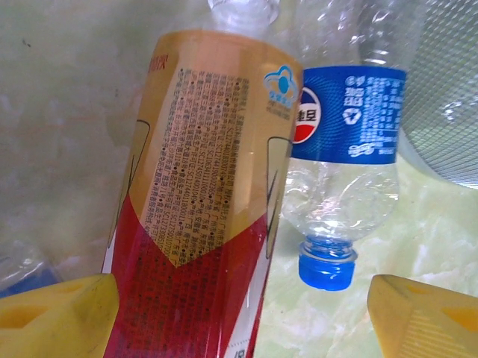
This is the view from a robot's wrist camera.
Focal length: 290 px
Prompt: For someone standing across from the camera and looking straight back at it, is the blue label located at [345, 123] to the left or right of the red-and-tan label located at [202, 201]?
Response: Left.

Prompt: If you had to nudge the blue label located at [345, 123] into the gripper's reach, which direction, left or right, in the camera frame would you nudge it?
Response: Left.

